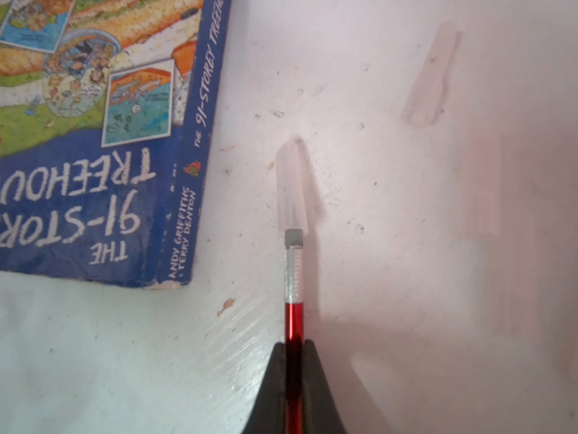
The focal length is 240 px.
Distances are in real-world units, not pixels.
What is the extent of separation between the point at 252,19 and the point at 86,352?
0.197 meters

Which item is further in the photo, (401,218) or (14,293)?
(14,293)

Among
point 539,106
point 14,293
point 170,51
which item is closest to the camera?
point 539,106

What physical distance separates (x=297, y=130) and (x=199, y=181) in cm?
5.6

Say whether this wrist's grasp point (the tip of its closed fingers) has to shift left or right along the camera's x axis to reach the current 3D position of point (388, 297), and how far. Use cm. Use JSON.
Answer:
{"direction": "right", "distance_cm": 3.7}

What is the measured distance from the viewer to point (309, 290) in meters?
0.107

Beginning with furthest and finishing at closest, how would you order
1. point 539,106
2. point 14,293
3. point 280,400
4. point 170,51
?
point 14,293
point 170,51
point 539,106
point 280,400

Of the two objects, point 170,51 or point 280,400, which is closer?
point 280,400

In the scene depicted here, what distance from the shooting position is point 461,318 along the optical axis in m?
0.090

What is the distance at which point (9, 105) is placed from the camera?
0.137m

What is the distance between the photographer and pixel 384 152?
109 millimetres

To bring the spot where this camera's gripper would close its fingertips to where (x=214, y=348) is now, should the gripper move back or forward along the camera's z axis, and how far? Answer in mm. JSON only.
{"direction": "forward", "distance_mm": 19}

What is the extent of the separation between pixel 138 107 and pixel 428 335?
16.1 cm

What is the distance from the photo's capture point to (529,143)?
9.4cm

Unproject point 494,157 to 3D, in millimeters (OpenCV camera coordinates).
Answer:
(85, -23, 97)

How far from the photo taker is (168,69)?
0.401 feet

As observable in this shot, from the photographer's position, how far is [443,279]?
94 millimetres

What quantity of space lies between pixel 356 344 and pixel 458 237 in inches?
2.27

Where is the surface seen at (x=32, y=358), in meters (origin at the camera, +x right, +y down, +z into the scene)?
(-0.145, 0.075, 0.142)

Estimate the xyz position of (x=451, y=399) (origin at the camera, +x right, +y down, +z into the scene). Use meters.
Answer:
(0.060, 0.062, 0.087)

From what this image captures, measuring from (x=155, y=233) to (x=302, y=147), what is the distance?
77mm

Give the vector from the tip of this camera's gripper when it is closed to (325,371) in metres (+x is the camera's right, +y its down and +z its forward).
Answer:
(0.012, 0.009, 0.005)

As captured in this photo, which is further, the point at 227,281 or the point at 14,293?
the point at 14,293

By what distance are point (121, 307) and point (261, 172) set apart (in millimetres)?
101

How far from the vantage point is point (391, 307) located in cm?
9.7

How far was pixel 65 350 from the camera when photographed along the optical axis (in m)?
0.137

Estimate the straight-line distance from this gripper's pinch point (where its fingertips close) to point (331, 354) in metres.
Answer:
0.015
